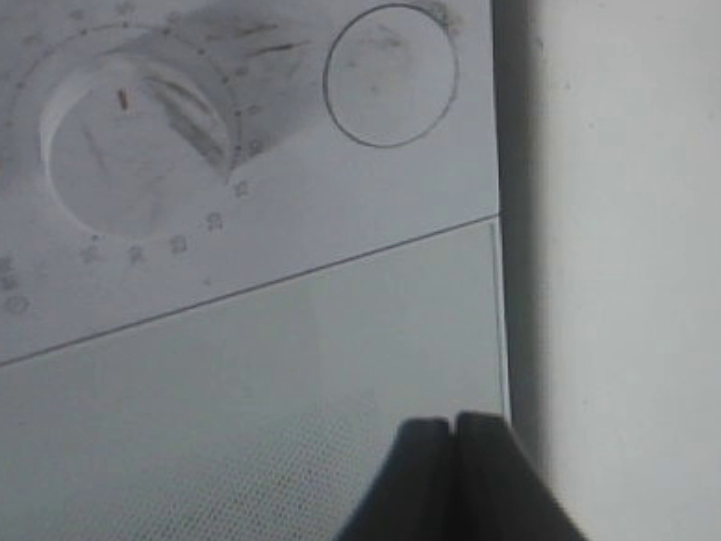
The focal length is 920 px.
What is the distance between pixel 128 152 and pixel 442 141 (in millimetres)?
83

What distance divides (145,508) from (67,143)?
11.0 cm

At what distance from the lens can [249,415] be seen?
0.26m

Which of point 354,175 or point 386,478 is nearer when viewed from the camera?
point 386,478

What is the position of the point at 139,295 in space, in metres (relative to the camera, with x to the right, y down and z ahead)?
(-0.052, 0.006, 0.228)

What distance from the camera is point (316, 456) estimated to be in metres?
0.27

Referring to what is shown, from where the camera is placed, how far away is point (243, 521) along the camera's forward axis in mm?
270

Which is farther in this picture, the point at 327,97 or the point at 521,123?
the point at 521,123

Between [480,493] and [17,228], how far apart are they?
0.15 meters

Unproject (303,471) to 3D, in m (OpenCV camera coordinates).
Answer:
(-0.016, 0.058, 0.270)

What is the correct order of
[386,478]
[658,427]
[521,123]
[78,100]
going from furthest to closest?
1. [521,123]
2. [658,427]
3. [78,100]
4. [386,478]

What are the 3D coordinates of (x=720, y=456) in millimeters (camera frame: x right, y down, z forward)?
(87, 45, 220)

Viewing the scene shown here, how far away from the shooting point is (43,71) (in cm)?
19.9

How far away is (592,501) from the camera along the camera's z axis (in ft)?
0.96

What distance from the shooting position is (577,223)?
254 mm

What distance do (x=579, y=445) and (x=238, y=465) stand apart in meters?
0.11

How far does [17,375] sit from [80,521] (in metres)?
0.05

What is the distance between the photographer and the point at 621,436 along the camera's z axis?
0.26 metres

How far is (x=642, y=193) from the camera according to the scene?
0.724 feet

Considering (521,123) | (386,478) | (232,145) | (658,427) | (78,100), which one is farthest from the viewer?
(521,123)

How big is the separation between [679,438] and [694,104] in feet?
0.29

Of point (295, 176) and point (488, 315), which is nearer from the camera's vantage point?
point (295, 176)

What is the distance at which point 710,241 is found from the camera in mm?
200
